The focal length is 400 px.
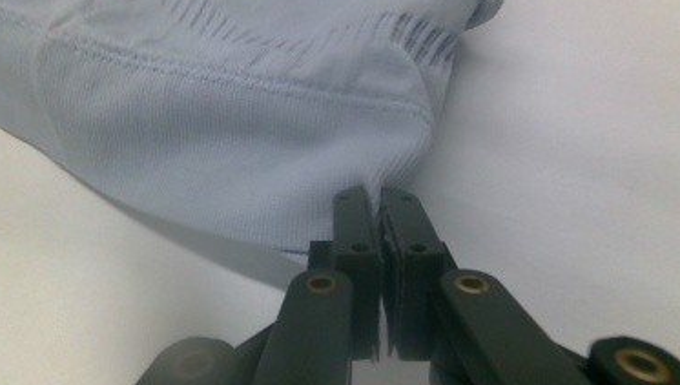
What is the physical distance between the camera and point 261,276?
5.22 inches

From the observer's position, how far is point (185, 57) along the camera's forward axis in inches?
5.34

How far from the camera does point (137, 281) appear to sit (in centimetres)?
13.9

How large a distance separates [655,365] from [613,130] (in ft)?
0.442

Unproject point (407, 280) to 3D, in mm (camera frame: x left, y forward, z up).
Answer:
(-13, 74, -16)

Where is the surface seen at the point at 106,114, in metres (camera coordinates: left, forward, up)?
(0.079, 0.134, 0.027)

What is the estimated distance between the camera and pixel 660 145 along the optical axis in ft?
0.509

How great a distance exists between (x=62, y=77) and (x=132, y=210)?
54mm

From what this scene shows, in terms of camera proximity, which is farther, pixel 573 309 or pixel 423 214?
pixel 573 309

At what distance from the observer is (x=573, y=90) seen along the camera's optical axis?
17.2cm

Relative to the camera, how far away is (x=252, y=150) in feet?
0.409

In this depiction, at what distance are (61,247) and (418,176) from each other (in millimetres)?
139

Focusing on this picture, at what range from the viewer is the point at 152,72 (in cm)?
13.1

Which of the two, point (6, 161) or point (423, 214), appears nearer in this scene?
point (423, 214)

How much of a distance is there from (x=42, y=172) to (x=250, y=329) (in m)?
0.118

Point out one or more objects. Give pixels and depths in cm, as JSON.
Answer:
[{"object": "hem", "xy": [225, 132], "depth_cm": 12.7}]

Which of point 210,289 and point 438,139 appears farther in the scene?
point 438,139

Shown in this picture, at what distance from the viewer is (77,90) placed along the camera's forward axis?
0.461 feet
